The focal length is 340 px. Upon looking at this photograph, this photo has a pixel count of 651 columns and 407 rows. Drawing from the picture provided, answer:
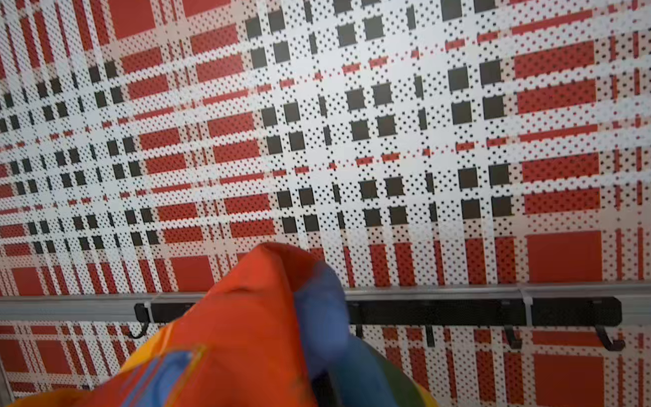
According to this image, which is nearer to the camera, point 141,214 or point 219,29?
point 219,29

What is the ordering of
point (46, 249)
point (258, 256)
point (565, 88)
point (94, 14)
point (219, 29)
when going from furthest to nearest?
1. point (46, 249)
2. point (94, 14)
3. point (219, 29)
4. point (565, 88)
5. point (258, 256)

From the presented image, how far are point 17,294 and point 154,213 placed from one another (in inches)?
14.86

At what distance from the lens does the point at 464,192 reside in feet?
1.287

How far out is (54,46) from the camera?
451 millimetres

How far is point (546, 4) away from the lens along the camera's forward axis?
32.4cm

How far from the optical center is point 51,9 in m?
0.435

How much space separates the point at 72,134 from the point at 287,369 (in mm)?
579

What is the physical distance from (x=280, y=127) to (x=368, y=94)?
114 mm

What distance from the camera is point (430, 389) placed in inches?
19.12

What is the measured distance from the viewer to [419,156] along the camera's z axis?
1.280 ft

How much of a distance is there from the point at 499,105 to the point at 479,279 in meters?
0.188

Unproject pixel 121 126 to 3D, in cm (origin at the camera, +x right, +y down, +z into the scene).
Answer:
(-29.9, -10.6, 46.4)

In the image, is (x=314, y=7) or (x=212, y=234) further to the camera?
(x=212, y=234)

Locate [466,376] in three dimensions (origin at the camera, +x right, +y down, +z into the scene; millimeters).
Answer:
(176, 201, 467)

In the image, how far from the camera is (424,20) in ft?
1.140

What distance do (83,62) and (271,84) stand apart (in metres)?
0.294

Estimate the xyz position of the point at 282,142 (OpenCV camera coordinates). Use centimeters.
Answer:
(-5.6, -7.4, 41.9)

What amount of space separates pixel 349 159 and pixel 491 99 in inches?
6.33

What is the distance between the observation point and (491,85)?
354 millimetres

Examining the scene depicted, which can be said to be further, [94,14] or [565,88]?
[94,14]

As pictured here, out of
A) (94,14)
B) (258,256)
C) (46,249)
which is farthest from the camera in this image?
(46,249)

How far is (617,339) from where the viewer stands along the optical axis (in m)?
0.408
